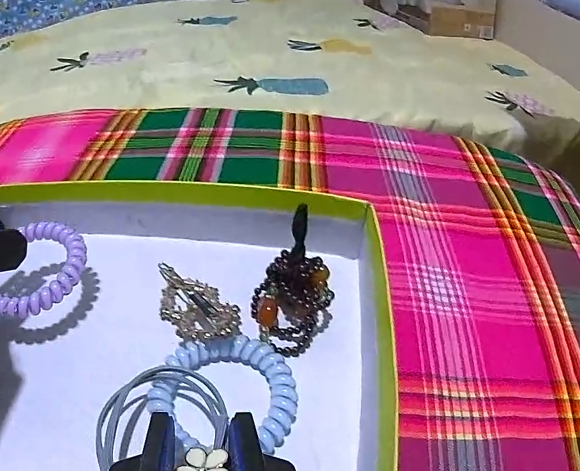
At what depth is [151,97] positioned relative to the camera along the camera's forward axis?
551mm

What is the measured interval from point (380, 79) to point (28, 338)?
660 mm

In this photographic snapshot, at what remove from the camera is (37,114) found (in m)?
0.531

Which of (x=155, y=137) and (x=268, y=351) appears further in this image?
(x=155, y=137)

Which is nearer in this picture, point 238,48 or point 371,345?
point 371,345

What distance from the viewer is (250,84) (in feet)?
1.967

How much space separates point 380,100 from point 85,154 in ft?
1.442

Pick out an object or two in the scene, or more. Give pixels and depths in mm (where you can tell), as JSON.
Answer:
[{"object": "purple coil hair tie", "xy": [54, 275]}, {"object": "plaid cloth", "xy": [504, 309], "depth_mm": 191}, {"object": "gold hair clip", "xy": [195, 309], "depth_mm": 168}, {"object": "light blue coil tie", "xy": [269, 376]}, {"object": "dark bead bracelet", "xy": [296, 295]}, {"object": "grey hair band", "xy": [128, 410]}]

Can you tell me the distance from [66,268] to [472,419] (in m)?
0.181

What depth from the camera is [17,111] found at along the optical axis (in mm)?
550

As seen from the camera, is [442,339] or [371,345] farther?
[442,339]

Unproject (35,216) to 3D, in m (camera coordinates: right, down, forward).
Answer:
(-0.140, -0.016, 0.201)

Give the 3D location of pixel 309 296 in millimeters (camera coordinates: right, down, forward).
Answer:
(8, 24, 164)

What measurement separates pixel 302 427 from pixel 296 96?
504 millimetres

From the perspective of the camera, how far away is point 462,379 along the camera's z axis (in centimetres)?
15.9

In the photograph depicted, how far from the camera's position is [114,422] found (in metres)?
0.128

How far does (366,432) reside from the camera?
13.0 centimetres

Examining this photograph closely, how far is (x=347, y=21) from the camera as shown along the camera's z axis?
1.087 m
